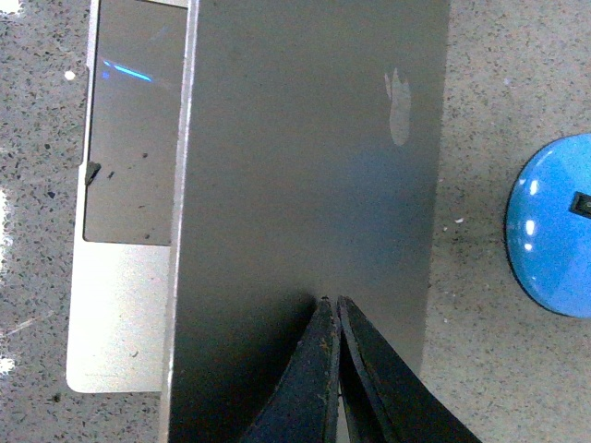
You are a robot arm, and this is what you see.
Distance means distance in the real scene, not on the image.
* **direct distance the spot at (507, 289)–the spot at (507, 348):** 4 centimeters
* **more distant of the spot at (98, 384) / the spot at (507, 348):** the spot at (507, 348)
* **estimated depth of the spot at (456, 103):** 26 centimeters
* **distance between the spot at (312, 235) and the spot at (456, 103):** 21 centimeters
* **depth order the spot at (41, 119) vs the spot at (238, 267) - farther:** the spot at (41, 119)
* **more distant of the spot at (507, 289) / the spot at (312, 235):** the spot at (507, 289)
